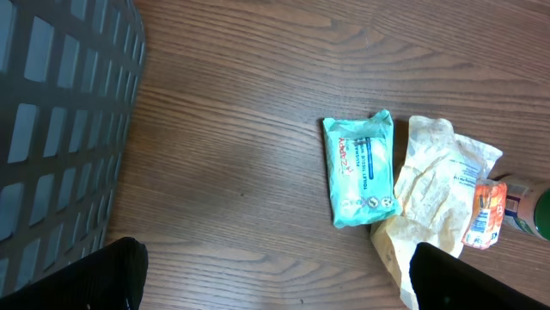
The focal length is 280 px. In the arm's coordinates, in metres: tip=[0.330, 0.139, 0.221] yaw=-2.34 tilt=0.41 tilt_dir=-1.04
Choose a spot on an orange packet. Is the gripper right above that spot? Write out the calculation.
Orange packet: at (479, 238)
Where the gripper would land: (252, 172)
Offset right in the image ≈ 0.255 m
Offset up in the image ≈ -0.069 m
Image right, in the arm's axes = (cos(yaw), sin(yaw)) = (cos(-2.34), sin(-2.34)) = (-0.696, -0.718)
Image up, in the arm's axes = (-sin(yaw), cos(yaw)) = (0.718, -0.696)
Move = offset right × image right + offset up × image up = 0.255 × (-0.696, -0.718) + (-0.069) × (0.718, -0.696) = (-0.227, -0.135) m
Target = tip + move = (0.330, 0.139) + (-0.227, -0.135) = (0.103, 0.004) m
Length of the move = √((-0.227)² + (-0.135)²) = 0.264 m
Lined up (within 0.02 m)? 0.264 ≥ 0.02, so no
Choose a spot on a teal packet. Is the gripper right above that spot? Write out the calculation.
Teal packet: at (357, 139)
Where the gripper would land: (252, 172)
Offset right in the image ≈ 0.113 m
Offset up in the image ≈ 0.040 m
Image right, in the arm's axes = (cos(yaw), sin(yaw)) = (cos(-2.34), sin(-2.34)) = (-0.696, -0.718)
Image up, in the arm's axes = (-sin(yaw), cos(yaw)) = (0.718, -0.696)
Move = offset right × image right + offset up × image up = 0.113 × (-0.696, -0.718) + 0.040 × (0.718, -0.696) = (-0.050, -0.109) m
Target = tip + move = (0.330, 0.139) + (-0.050, -0.109) = (0.280, 0.030) m
Length of the move = √((-0.050)² + (-0.109)²) = 0.120 m
Lined up (within 0.02 m)? 0.120 ≥ 0.02, so no
